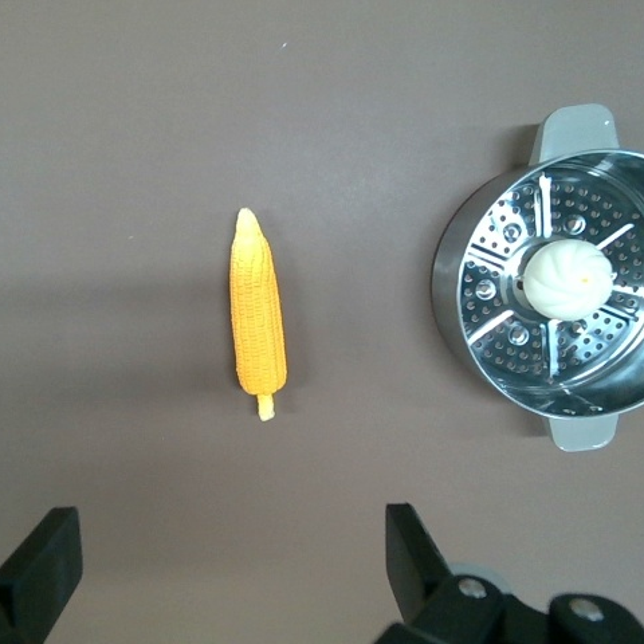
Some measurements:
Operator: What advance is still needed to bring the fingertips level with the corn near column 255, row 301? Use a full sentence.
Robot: Projected onto the approach axis, the distance from the fingertips to the corn near column 255, row 301 comes to 33.4 cm.
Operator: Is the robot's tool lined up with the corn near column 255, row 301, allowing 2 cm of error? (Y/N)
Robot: N
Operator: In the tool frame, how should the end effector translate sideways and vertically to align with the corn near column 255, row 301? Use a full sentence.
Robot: Aligning the claw with the corn near column 255, row 301 in the gripper's frame takes 0.1 cm right and 4.3 cm up.
